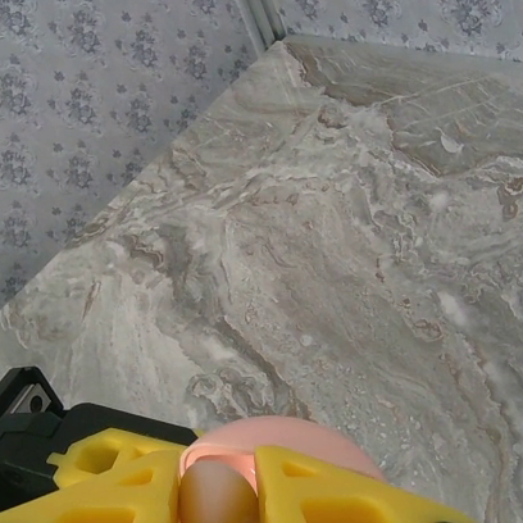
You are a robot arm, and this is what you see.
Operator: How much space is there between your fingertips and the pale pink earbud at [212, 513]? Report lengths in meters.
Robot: 0.013
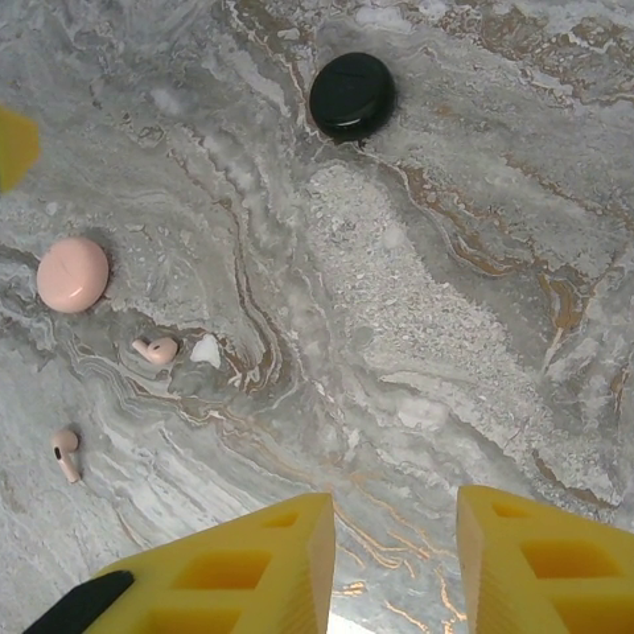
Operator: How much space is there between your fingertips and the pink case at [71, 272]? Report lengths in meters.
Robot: 0.308
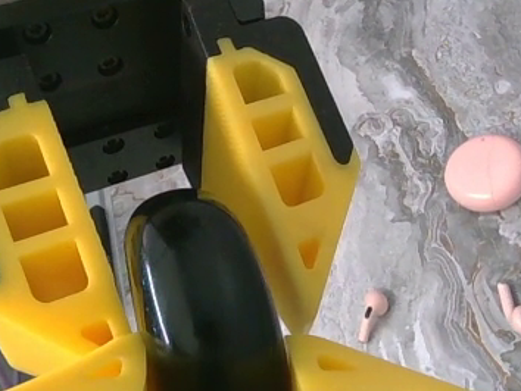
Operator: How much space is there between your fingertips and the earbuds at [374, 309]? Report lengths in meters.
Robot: 0.287
